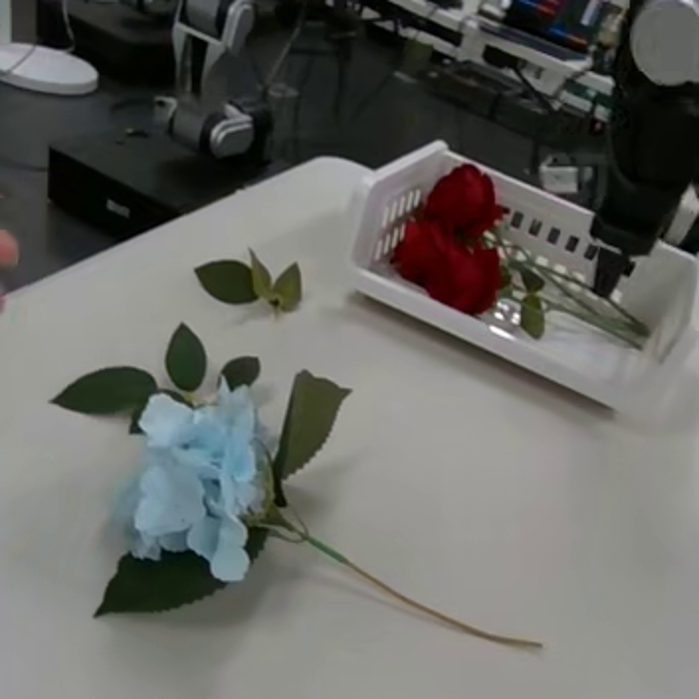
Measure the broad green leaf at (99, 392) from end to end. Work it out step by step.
Real size ≈ 7.2 cm
Edges: (56, 397), (156, 386)
Size in pixels = sqrt((156 - 56)^2 + (397 - 386)^2) = 101 px
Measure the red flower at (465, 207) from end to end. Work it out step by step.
Real size ≈ 7.7 cm
Edges: (440, 181), (487, 229)
Size in pixels = sqrt((487 - 440)^2 + (229 - 181)^2) = 67 px
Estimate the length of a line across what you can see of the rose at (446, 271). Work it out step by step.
Real size ≈ 6.4 cm
Edges: (435, 297), (460, 241)
Size in pixels = sqrt((460 - 435)^2 + (297 - 241)^2) = 61 px
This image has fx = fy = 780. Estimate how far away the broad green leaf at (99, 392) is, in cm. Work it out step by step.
Distance = focal length * real size / size in pixels = 780 * 7.2 / 101 = 55.6 cm
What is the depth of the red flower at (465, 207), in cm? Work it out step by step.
Distance = focal length * real size / size in pixels = 780 * 7.7 / 67 = 89.6 cm
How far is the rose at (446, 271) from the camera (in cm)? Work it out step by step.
Distance = focal length * real size / size in pixels = 780 * 6.4 / 61 = 81.8 cm
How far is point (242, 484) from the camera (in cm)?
43.7
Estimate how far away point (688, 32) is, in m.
0.59
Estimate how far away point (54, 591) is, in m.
0.44
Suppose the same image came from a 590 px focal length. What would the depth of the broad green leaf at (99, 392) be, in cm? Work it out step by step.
Distance = focal length * real size / size in pixels = 590 * 7.2 / 101 = 42.1 cm
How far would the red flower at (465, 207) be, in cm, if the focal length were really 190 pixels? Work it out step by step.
Distance = focal length * real size / size in pixels = 190 * 7.7 / 67 = 21.8 cm
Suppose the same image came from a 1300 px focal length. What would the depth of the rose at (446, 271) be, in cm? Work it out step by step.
Distance = focal length * real size / size in pixels = 1300 * 6.4 / 61 = 136.4 cm
